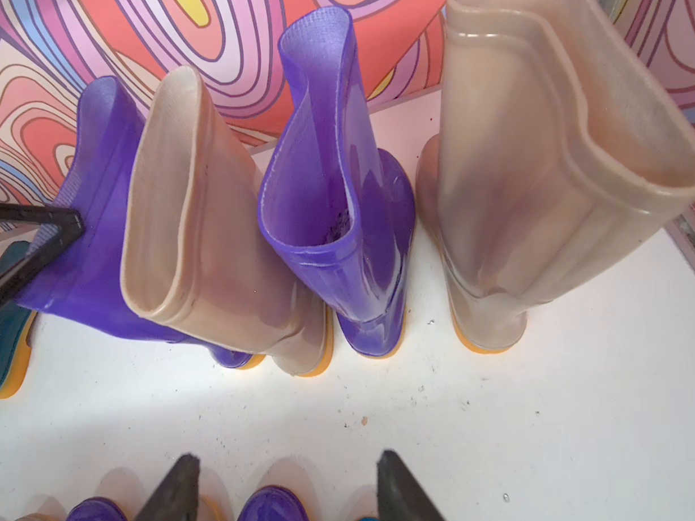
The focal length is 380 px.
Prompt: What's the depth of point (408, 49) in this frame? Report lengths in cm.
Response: 53.5 cm

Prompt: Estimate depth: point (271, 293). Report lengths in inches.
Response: 10.8 in

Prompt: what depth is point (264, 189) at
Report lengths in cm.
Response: 17.6 cm

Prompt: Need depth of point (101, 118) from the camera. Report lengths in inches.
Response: 9.4 in

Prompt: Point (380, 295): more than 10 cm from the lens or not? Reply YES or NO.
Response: YES

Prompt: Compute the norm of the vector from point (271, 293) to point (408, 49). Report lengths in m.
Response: 0.414 m

